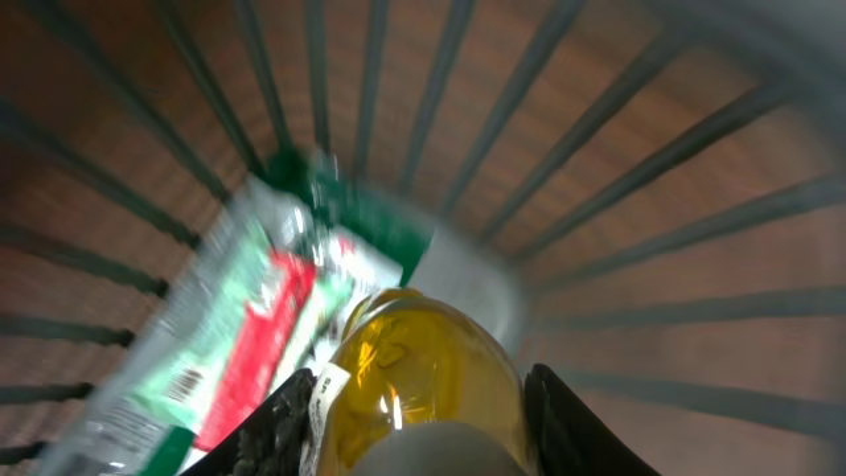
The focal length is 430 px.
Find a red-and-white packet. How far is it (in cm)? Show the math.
Location: (274, 308)
Opposite edges: (236, 347), (277, 365)
Size in the image = sqrt((277 - 236)^2 + (365 - 347)^2) = 45 px
Physical size: about 2.7 cm
Distance = focal length * physical size / size in the image = 430 * 2.7 / 45 = 25.8 cm
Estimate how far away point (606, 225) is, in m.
0.22
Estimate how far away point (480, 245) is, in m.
0.33
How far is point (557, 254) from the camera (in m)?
0.27
